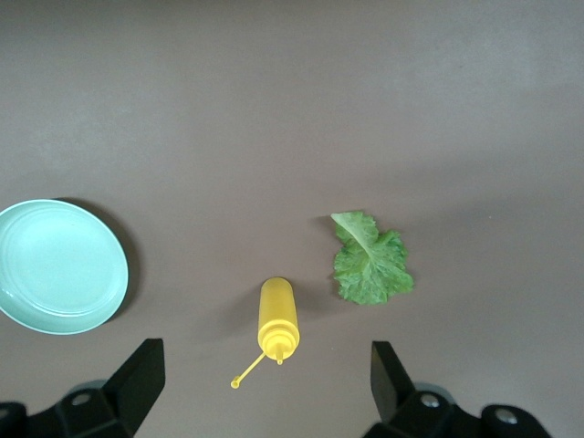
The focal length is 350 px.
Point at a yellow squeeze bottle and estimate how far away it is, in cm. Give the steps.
Position in the image: (278, 319)
Edge pixels: (257, 332), (297, 345)
Size in the image = √((297 - 257)² + (345 - 332)²) = 42 px
True size ≈ 4.8 cm
Depth = focal length · true size / size in the image = 350 · 4.8 / 42 = 40.0 cm
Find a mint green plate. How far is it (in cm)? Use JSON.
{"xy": [60, 265], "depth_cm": 50.4}
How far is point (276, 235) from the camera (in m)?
0.515
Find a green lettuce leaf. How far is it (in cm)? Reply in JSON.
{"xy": [370, 265], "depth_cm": 51.6}
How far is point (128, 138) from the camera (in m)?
0.474
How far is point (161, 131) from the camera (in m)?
0.474
